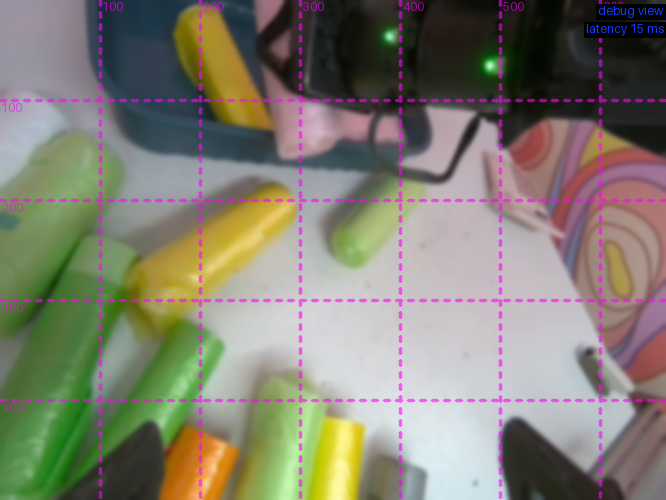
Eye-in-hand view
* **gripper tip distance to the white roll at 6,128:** 29.4 cm
